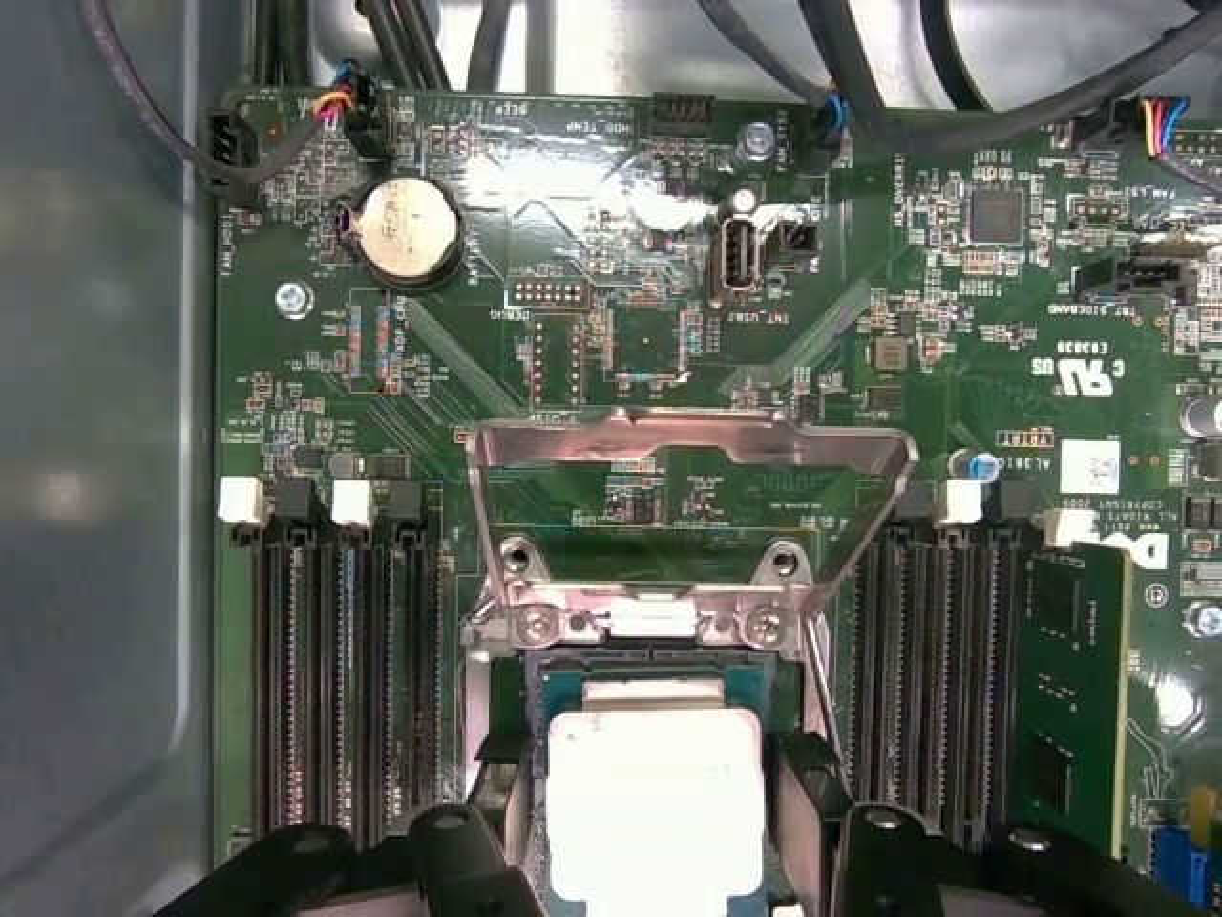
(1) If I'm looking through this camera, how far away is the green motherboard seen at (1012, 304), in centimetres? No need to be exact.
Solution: 16 centimetres.
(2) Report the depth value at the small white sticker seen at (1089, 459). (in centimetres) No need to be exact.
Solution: 16 centimetres.
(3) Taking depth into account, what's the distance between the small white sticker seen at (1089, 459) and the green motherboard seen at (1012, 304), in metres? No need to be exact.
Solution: 0.04 metres.
